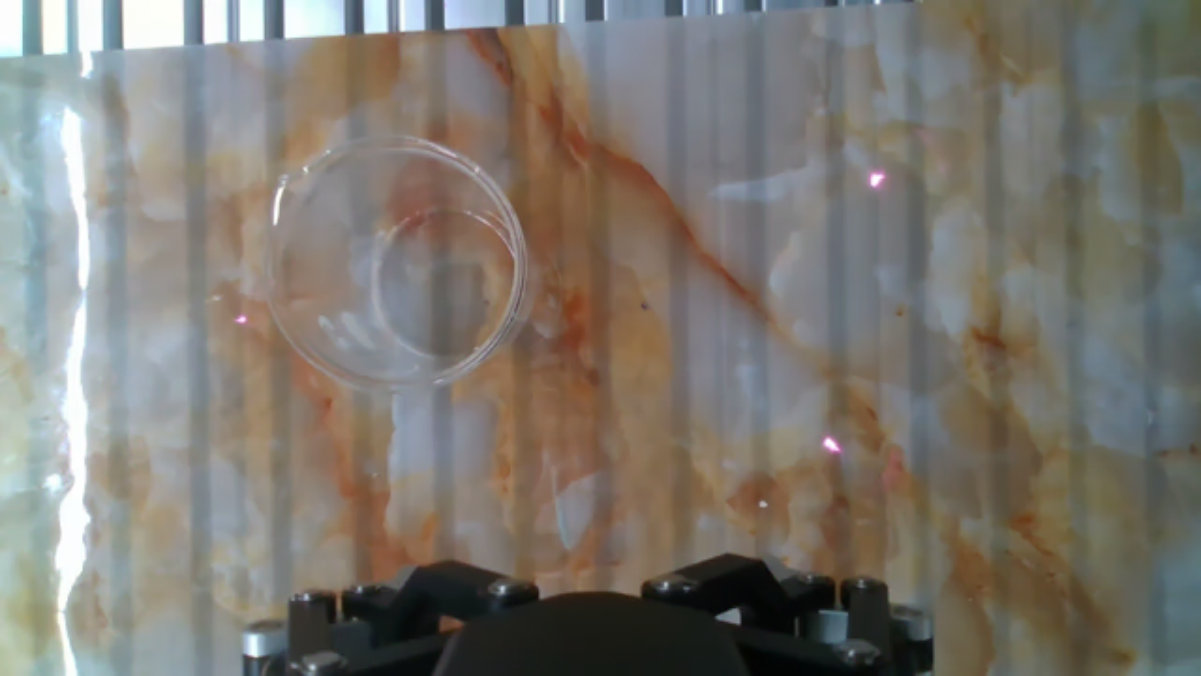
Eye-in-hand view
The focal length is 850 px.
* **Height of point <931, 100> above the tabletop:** 0.0 cm
